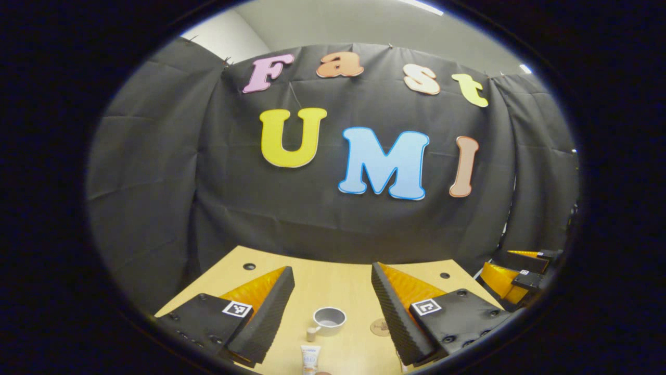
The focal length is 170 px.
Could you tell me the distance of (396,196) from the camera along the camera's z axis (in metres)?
0.611

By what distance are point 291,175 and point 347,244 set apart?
40.6 centimetres

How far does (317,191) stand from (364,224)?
246 mm

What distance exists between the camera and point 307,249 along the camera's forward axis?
0.693 meters

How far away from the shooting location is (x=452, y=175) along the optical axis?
20.65 inches

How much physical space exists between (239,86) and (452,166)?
1.223 m

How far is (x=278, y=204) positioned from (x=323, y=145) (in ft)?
1.125

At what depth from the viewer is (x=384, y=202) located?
2.061 feet

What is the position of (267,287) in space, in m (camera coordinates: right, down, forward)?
(-0.047, 0.079, 0.091)

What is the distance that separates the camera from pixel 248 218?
0.707 m

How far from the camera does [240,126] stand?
2.284 feet

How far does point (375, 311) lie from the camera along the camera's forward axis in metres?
0.321

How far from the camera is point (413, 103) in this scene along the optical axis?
21.96 inches

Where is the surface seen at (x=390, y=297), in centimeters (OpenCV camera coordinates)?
(3.6, 7.7, 7.8)

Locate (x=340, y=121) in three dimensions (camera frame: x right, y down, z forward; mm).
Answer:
(32, -321, 640)

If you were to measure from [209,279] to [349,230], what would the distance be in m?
0.603

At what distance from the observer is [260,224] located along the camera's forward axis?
702 millimetres

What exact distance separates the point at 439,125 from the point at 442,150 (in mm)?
123
